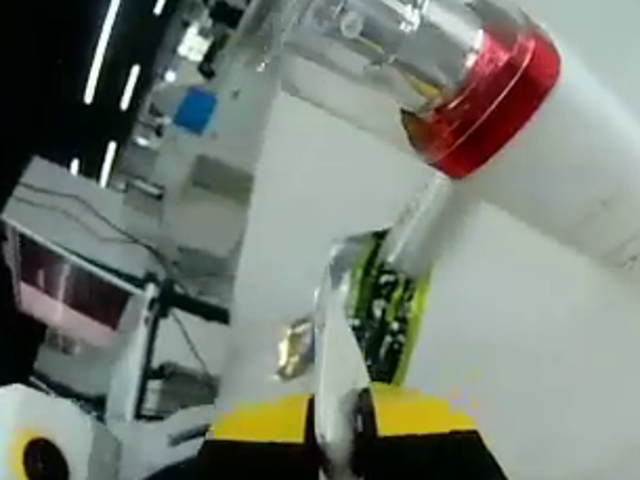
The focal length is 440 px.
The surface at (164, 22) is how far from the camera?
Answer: 469.7 centimeters
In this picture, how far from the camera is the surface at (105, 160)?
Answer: 501.6 centimeters
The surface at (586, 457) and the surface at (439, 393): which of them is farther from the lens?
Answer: the surface at (439, 393)
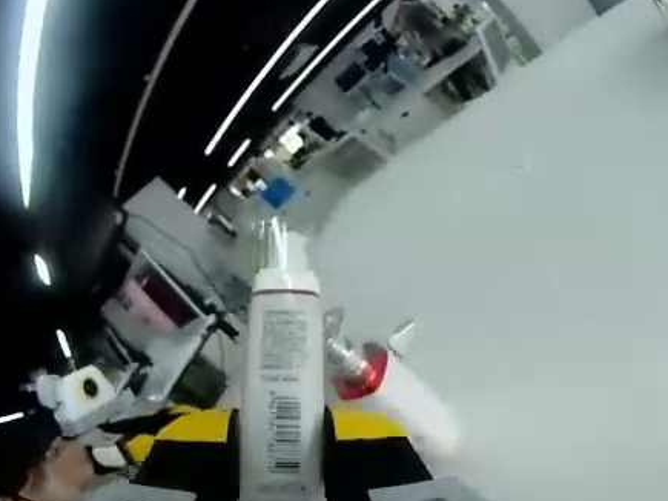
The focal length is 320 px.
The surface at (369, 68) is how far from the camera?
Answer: 443.6 centimeters
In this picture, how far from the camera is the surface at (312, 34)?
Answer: 428.6 centimeters
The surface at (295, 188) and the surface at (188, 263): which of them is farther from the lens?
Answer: the surface at (188, 263)
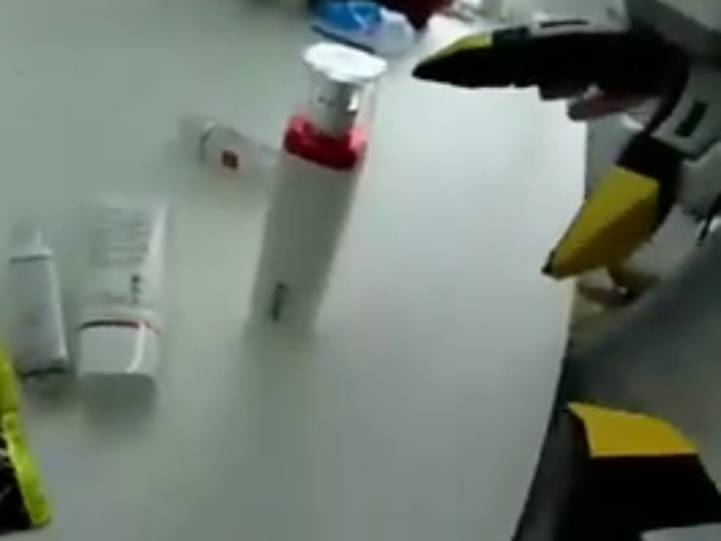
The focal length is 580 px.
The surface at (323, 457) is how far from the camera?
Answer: 28.5 centimeters
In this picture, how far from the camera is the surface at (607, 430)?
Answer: 10.7 centimeters
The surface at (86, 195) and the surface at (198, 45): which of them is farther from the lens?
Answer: the surface at (198, 45)
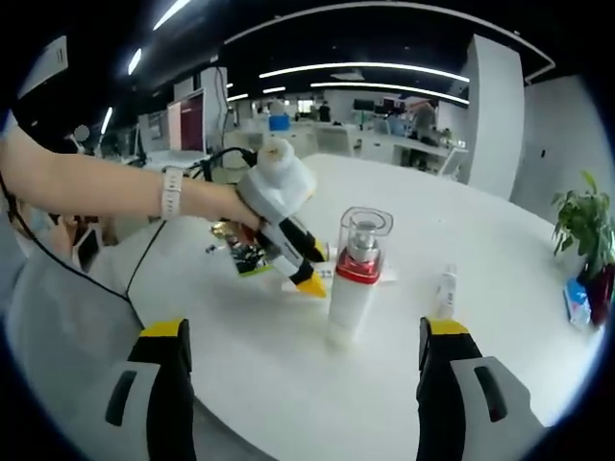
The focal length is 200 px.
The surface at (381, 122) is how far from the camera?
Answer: 295.3 centimeters
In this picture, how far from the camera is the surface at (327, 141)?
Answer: 201.5 centimeters
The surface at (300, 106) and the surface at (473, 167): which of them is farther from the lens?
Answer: the surface at (300, 106)
